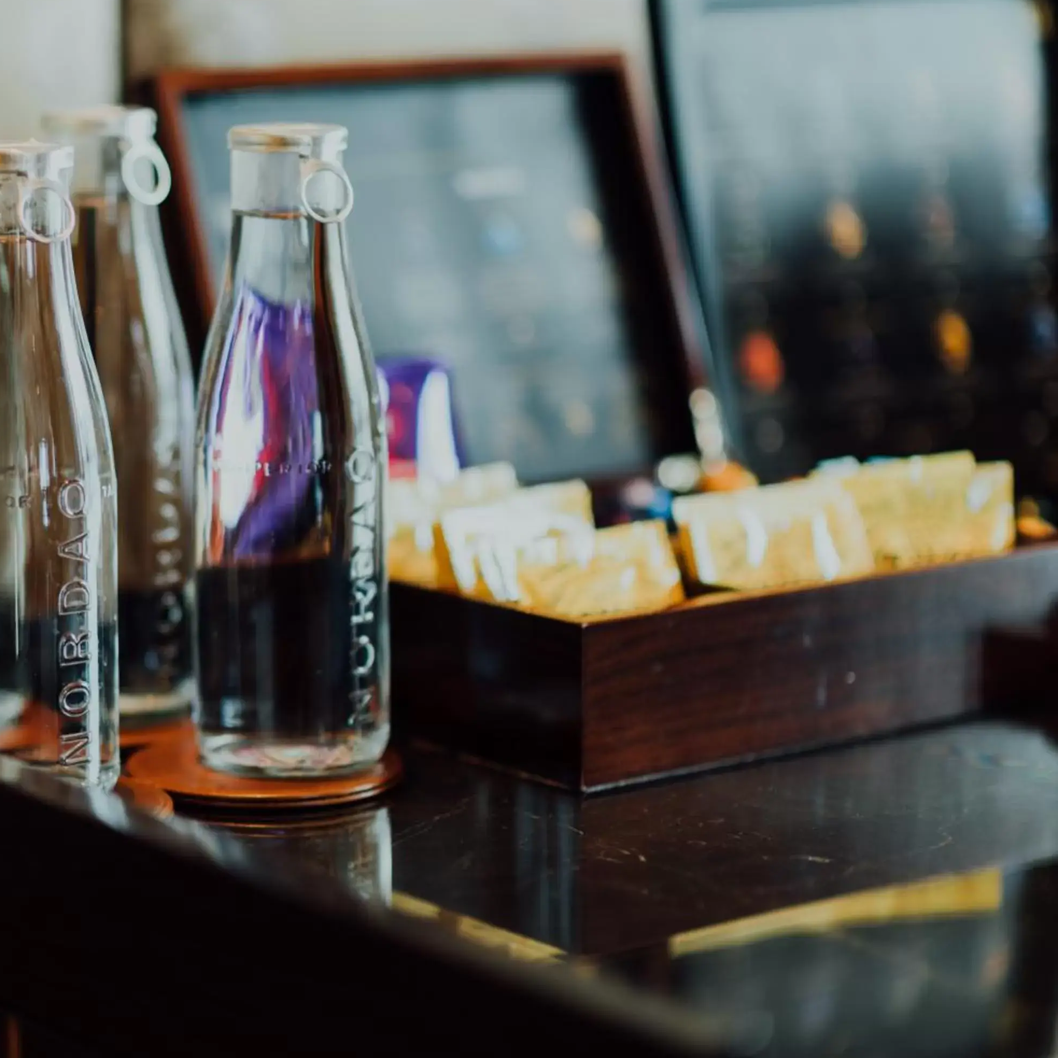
Sanity check: how long is the clear glass bottle near (291, 478) really?
A: 119 millimetres
B: 505 millimetres
C: 245 millimetres
D: 1043 millimetres

C

How long is the yellow sachet near (771, 537) at its longest point?
A: 50 millimetres
B: 169 millimetres
C: 113 millimetres
D: 75 millimetres

D

How long is the round wooden coaster near (251, 792) physically?
A: 97 millimetres
B: 197 millimetres

A

Would you mind estimating how wide the clear glass bottle near (291, 478) is?
A: 48 millimetres
B: 69 millimetres

B

The gold bottle cap near (14, 157) and the clear glass bottle near (291, 478): distance?
A: 337 millimetres
B: 685 millimetres
C: 166 millimetres
D: 1394 millimetres

C

What distance separates the yellow sachet near (771, 537) from the camera?
A: 1857 millimetres
B: 1197 millimetres
C: 4466 millimetres
D: 2880 millimetres

B

